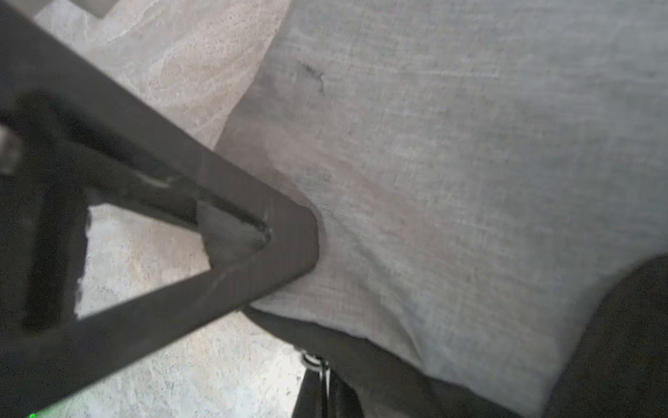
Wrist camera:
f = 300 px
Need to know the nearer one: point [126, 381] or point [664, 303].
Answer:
point [664, 303]
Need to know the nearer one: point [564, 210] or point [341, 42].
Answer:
point [564, 210]
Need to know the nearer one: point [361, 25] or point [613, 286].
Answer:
point [613, 286]
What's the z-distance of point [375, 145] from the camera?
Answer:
10.2 cm
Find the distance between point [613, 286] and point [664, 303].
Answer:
1.0 cm
